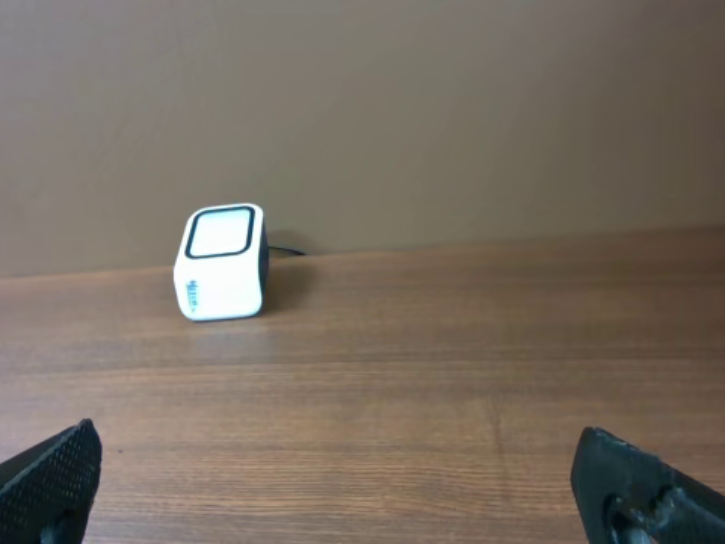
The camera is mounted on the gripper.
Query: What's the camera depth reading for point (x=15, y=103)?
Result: 22.4 inches
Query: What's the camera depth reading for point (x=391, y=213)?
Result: 24.1 inches
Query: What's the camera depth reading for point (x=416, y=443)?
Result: 13.3 inches
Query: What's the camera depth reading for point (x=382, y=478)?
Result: 12.4 inches
